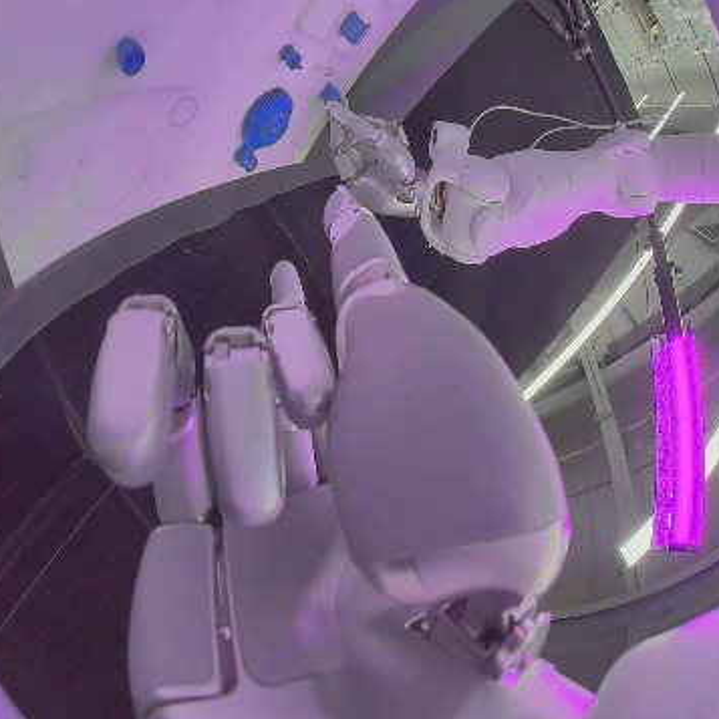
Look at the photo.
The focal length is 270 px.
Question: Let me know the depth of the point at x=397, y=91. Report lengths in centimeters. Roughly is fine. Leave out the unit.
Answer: 43

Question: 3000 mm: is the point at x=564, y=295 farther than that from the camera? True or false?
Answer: false

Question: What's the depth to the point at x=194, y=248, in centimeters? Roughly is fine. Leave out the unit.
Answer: 70

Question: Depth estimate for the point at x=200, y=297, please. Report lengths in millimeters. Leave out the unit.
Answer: 703

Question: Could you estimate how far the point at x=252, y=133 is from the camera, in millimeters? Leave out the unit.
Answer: 215

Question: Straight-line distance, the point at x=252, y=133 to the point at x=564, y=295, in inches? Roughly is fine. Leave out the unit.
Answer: 54

